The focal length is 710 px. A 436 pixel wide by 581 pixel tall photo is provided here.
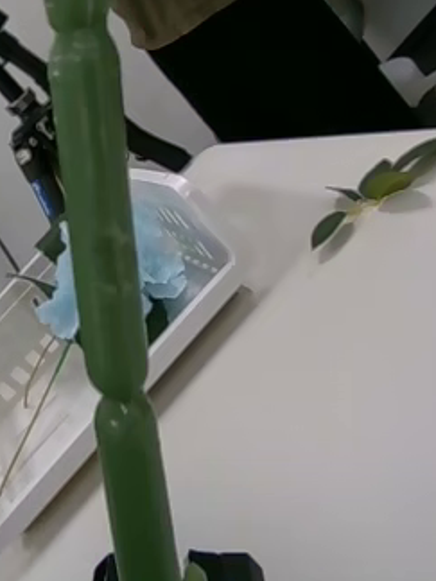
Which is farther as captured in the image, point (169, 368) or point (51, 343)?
point (51, 343)

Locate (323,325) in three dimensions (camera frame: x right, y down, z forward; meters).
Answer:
(0.079, 0.025, 0.544)

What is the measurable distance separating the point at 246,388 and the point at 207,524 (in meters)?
0.113

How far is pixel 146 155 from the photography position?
1.052m

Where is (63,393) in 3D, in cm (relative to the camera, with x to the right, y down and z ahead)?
(-16.9, 11.2, 77.3)

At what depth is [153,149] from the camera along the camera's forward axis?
1.059 metres

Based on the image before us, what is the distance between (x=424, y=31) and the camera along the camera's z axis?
2730mm

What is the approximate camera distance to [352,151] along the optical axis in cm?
71.5

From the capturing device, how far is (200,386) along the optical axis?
1.995ft

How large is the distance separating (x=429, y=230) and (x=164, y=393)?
0.267 meters

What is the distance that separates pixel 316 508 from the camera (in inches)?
16.82

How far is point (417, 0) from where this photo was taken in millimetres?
2719

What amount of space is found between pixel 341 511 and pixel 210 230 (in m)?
0.290

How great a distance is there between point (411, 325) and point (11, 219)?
6.660ft

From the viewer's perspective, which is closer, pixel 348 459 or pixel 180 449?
pixel 348 459

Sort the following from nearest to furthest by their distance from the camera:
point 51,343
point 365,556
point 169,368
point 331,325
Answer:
point 365,556, point 331,325, point 169,368, point 51,343

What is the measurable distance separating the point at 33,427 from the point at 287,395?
1.190 feet

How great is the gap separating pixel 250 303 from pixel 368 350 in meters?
0.174

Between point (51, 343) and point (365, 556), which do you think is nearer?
point (365, 556)

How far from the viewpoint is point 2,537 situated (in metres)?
0.598

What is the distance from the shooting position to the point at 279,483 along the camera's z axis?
46.3cm

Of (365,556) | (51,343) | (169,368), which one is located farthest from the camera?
(51,343)

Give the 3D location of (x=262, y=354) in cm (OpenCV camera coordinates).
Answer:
(3.5, 5.0, 57.5)
